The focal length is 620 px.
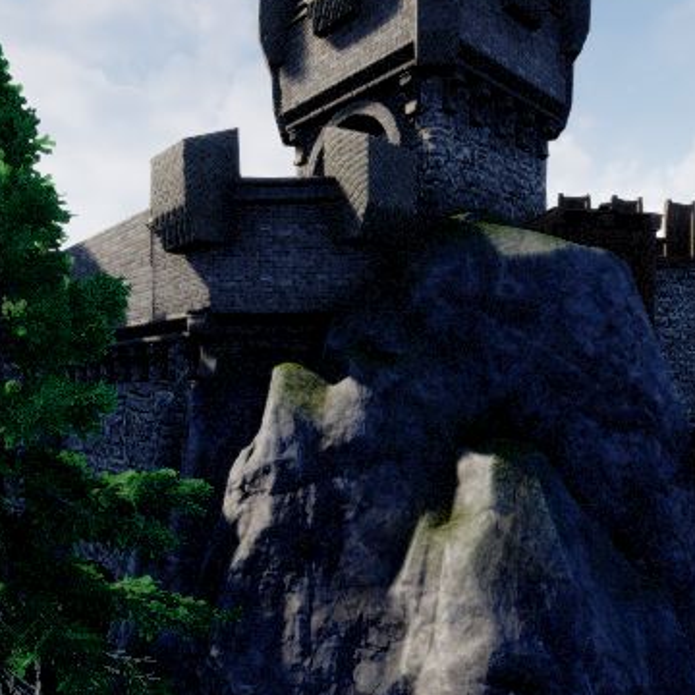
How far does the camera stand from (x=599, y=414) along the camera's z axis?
1103cm

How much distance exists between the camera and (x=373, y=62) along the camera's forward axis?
15217 millimetres

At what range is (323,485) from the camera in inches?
381

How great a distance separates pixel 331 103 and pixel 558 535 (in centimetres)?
1222

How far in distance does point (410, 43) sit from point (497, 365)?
767 centimetres

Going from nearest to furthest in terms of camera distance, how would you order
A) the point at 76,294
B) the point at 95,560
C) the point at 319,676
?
the point at 76,294, the point at 319,676, the point at 95,560

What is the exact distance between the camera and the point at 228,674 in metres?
8.60

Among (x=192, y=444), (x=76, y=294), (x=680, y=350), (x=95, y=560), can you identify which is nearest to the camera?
(x=76, y=294)

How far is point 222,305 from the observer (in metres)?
12.4

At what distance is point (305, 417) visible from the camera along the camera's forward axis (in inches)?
409

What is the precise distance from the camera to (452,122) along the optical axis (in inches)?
589

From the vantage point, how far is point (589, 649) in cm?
764

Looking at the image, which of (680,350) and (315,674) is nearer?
(315,674)

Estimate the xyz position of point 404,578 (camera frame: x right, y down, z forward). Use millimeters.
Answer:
(839, 3432, 8750)

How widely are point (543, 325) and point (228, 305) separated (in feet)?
19.9

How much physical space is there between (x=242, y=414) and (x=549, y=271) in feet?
21.7

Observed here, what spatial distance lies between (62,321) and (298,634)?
541 cm

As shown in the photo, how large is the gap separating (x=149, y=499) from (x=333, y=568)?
9.75 feet

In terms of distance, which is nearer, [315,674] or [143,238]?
[315,674]

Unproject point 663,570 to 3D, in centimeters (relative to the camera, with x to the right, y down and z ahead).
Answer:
(525, 374, 996)

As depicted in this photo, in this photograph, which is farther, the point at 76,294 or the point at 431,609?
the point at 431,609

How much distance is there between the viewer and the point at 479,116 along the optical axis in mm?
15433

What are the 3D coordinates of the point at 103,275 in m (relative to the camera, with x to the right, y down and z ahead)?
(-2.89, -0.81, 7.43)
